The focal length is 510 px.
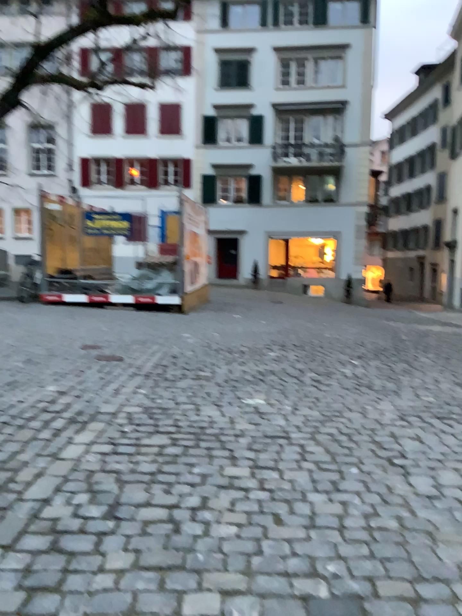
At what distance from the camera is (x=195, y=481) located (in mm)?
2756

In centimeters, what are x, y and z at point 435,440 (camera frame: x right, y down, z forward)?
(144, 98, 355)

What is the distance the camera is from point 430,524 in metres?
2.38

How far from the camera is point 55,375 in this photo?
15.3 feet

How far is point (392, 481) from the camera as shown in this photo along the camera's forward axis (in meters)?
2.85

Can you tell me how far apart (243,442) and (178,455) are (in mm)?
470

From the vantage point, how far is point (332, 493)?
2676mm

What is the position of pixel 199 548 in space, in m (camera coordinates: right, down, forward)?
(-0.13, 1.04, 2.12)

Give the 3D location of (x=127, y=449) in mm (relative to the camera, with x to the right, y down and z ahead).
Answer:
(-639, 927, 3150)

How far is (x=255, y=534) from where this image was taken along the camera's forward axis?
88.3 inches

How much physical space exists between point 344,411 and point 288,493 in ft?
5.19

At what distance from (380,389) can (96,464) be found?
2.84 metres

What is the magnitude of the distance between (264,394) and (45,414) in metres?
1.84

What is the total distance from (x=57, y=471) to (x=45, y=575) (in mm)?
936

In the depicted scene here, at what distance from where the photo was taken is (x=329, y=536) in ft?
7.37

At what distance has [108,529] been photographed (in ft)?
7.41

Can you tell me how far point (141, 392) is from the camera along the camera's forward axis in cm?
438
